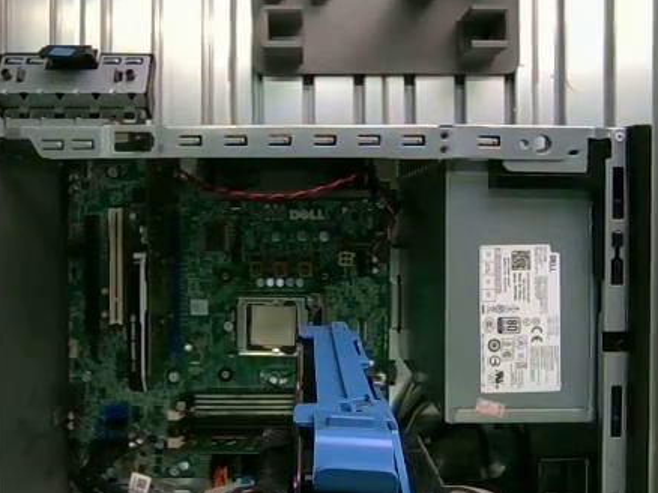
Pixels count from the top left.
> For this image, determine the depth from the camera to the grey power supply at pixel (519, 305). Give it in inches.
12.4 inches.
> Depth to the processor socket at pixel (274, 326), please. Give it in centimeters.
44.5 centimeters.
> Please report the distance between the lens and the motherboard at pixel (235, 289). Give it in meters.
0.447 meters.
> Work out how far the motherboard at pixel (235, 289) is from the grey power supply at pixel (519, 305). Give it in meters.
0.215 meters.
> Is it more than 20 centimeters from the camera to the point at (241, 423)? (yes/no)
Yes.
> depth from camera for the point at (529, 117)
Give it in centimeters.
47.0 centimeters.
